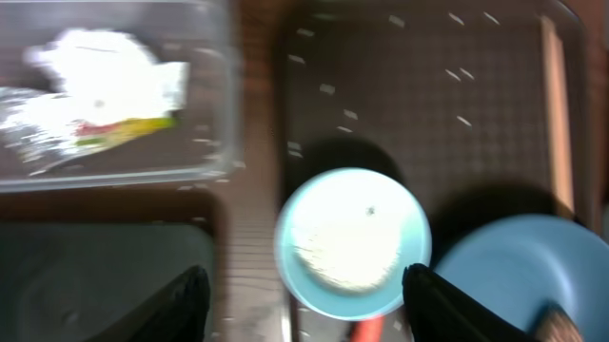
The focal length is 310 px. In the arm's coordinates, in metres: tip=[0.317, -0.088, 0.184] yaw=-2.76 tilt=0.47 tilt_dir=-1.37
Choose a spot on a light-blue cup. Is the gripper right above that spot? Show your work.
Light-blue cup: pixel (339, 190)
Where the gripper would land: (287, 217)
Gap right in the picture ≈ 0.046 m
Gap up in the picture ≈ 0.019 m
Picture right, in the arm's axes = (cos(yaw), sin(yaw)) = (cos(-2.76), sin(-2.76)) = (-0.928, -0.372)
Picture up, in the arm's axes = (-sin(yaw), cos(yaw)) = (0.372, -0.928)
Move = gap right × picture right + gap up × picture up = 0.046 × (-0.928, -0.372) + 0.019 × (0.372, -0.928) = (-0.036, -0.035) m
Goal = tip + move = (0.317, -0.088) + (-0.036, -0.035) = (0.281, -0.123) m
Distance to move = √((-0.036)² + (-0.035)²) = 0.050 m
Lined up (within 0.02 m)? 0.050 ≥ 0.02, so no
